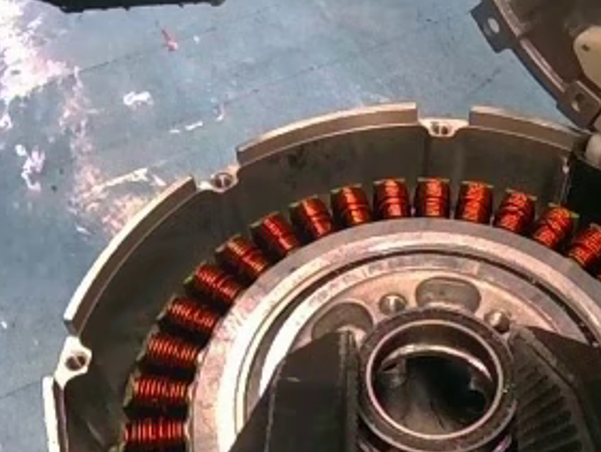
Question: Say the depth of the surface at (427,295).
(a) 23.8 cm (b) 2.4 cm (c) 11.0 cm (d) 5.1 cm
Answer: c

Question: Find the depth of the surface at (79,346).
(a) 5.3 cm (b) 10.7 cm
Answer: b

Question: quick q: the surface at (282,222) farther from cam than the surface at (43,333)?
(a) No (b) Yes
Answer: a

Question: What depth would a depth sensor at the camera report for the surface at (486,389)?
(a) 10.2 cm (b) 17.3 cm
Answer: a

